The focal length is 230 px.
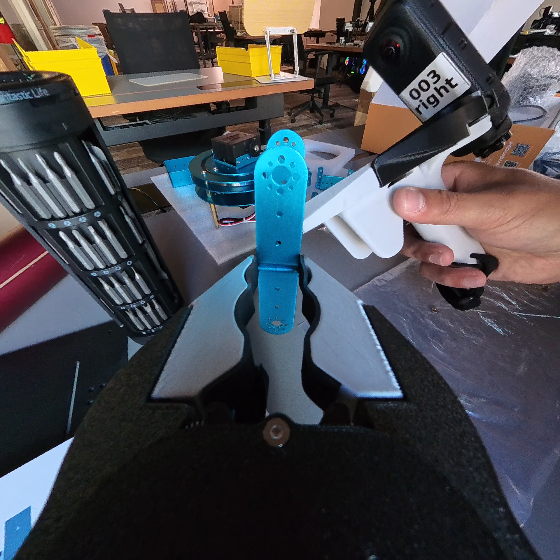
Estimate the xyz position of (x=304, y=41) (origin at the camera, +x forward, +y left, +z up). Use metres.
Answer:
(4.922, -0.522, 4.989)

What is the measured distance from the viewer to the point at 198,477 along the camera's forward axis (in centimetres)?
4.5

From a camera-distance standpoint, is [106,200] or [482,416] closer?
[106,200]

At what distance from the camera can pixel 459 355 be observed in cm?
20.2

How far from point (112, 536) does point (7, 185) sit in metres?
0.145

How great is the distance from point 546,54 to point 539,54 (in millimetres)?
11

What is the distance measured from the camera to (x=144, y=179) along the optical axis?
1.428 feet

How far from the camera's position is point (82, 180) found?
11.9cm

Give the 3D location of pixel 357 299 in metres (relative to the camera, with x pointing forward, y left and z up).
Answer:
(0.098, -0.032, -0.008)

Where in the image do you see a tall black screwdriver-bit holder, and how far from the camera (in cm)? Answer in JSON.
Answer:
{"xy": [75, 197], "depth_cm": 12.0}

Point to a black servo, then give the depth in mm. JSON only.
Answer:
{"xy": [232, 149], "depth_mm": 261}

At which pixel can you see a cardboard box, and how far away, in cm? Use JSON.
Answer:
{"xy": [387, 127], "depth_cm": 46.4}

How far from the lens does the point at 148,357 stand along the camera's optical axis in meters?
0.073

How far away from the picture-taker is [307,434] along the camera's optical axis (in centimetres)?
5.1

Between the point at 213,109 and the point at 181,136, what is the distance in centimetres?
37.6

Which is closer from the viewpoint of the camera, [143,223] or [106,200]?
[106,200]

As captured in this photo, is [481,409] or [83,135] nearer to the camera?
[83,135]

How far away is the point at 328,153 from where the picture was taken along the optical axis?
19.93 inches

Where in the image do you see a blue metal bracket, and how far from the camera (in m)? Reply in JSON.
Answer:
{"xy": [279, 212], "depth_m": 0.122}

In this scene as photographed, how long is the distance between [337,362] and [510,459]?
183 millimetres

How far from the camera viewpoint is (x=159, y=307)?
0.635 feet
